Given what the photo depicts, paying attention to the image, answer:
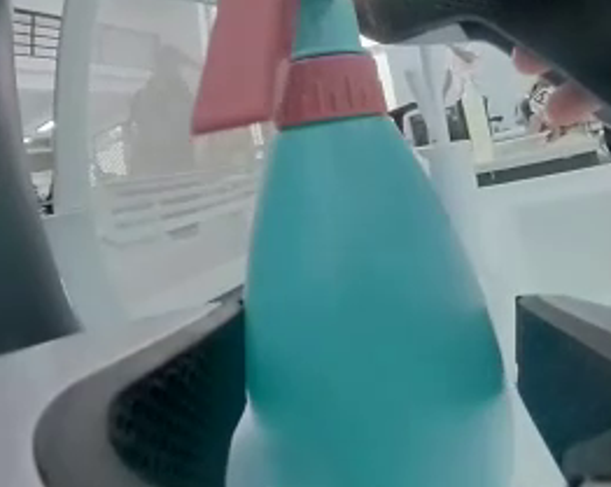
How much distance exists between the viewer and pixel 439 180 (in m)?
0.25

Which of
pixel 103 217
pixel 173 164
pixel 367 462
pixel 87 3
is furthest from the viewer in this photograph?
pixel 173 164

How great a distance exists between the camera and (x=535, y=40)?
0.231 feet

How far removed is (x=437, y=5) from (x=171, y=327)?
0.387 ft

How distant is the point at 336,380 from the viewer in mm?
97

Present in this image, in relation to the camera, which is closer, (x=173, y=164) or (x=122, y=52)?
(x=122, y=52)

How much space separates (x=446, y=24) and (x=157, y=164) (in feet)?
1.65

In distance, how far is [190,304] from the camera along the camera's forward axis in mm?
493

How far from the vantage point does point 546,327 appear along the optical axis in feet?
0.29

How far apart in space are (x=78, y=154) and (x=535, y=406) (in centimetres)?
50.8

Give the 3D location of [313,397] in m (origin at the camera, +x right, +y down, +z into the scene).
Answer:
(0.001, 0.043, 0.100)

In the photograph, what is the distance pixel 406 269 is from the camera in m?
0.09

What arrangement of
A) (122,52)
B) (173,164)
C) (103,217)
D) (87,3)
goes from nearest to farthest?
(87,3), (122,52), (103,217), (173,164)

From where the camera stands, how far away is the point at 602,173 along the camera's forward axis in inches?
14.51

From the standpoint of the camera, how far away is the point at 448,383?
0.312 ft

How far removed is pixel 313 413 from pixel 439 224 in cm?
6.4

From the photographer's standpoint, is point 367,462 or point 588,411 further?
point 367,462

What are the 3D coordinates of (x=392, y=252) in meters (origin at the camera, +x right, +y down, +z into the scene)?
(0.023, 0.003, 0.092)

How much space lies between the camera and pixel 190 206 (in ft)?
1.86

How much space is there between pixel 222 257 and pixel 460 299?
0.54 m

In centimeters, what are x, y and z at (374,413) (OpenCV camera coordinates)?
(1.7, 4.7, 9.6)

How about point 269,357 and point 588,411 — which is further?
point 269,357

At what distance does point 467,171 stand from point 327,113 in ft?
0.66
